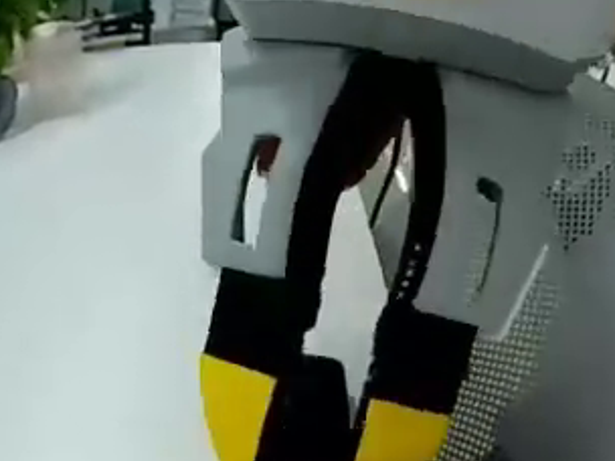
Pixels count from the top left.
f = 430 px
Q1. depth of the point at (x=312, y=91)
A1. It's roughly 3.9 in from the lens.

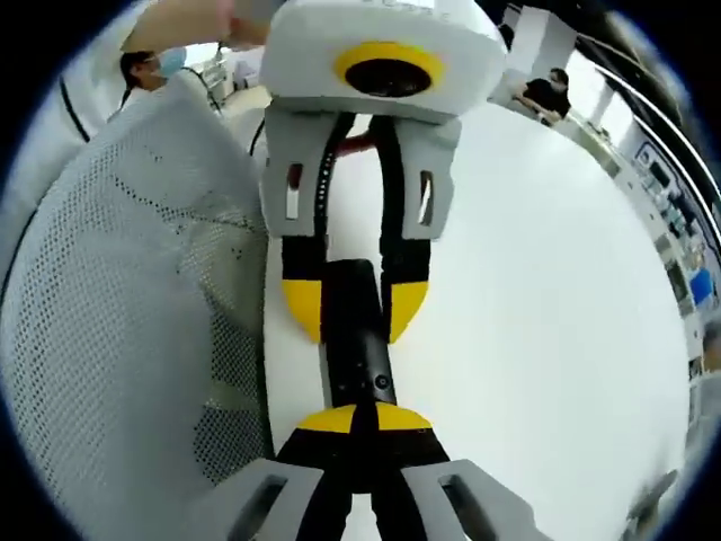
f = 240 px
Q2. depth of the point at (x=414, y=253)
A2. It's roughly 5.0 in from the lens.

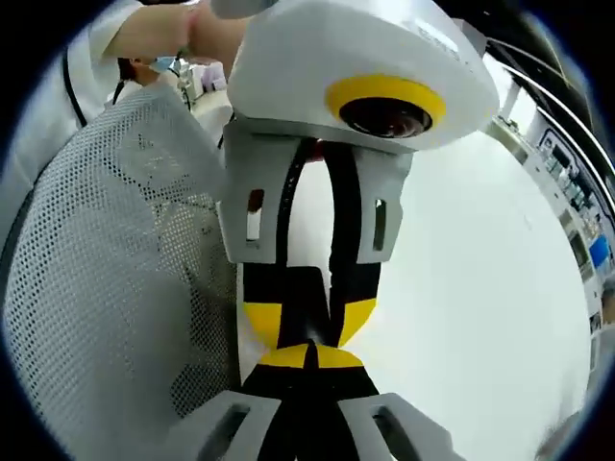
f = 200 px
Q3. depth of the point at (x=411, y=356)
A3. It's roughly 5.4 in from the lens.

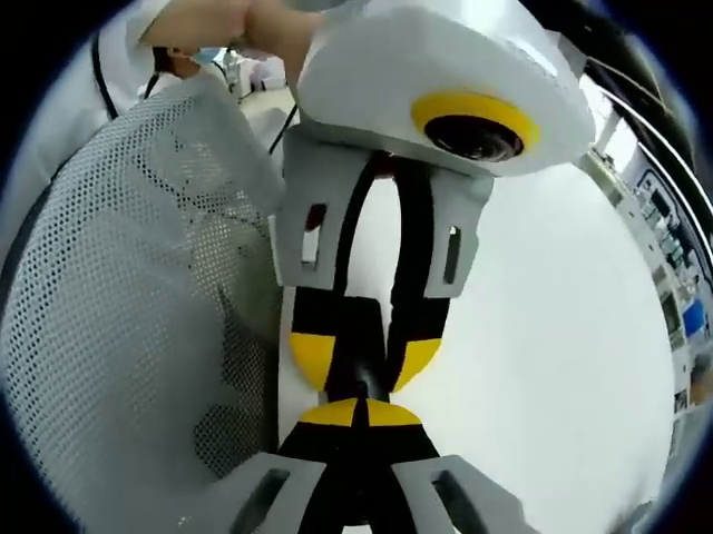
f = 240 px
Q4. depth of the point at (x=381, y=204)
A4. It's roughly 9.2 in from the lens.

